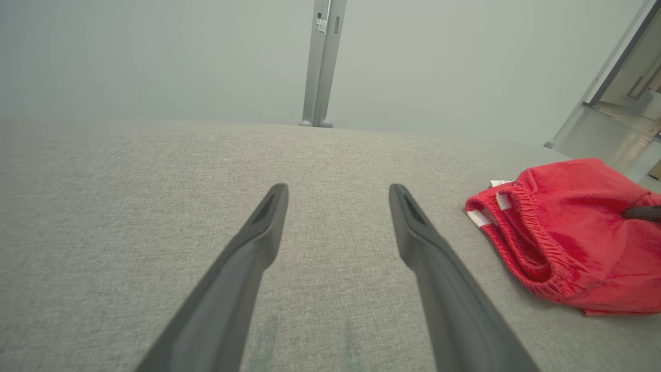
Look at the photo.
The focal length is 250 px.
depth of the spot at <176, 277>	16 centimeters
depth of the spot at <240, 187>	23 centimeters
depth of the spot at <75, 21>	46 centimeters
depth of the spot at <490, 173>	35 centimeters
depth of the spot at <335, 243>	20 centimeters
